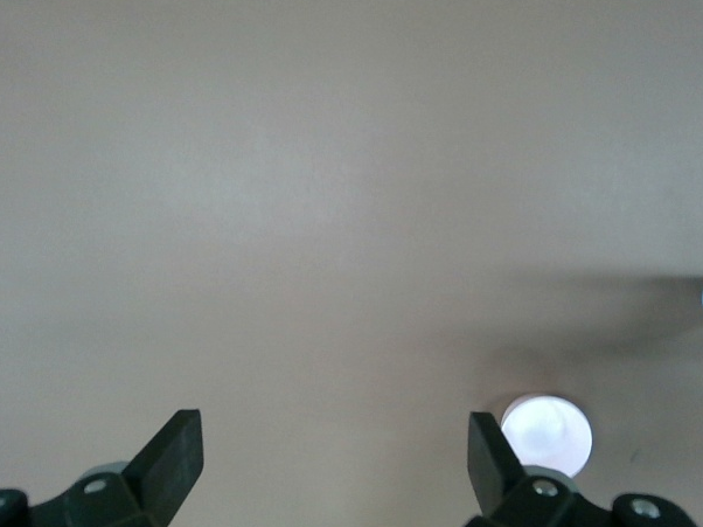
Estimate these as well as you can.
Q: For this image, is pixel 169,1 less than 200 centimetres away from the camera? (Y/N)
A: Y
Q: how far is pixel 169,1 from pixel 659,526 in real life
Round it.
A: about 74 centimetres
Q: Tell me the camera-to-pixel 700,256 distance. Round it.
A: about 58 centimetres
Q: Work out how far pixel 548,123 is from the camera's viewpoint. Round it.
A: about 58 centimetres
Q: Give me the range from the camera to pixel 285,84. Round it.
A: about 62 centimetres
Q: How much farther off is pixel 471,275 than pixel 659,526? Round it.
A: about 53 centimetres
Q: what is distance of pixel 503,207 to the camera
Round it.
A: about 60 centimetres
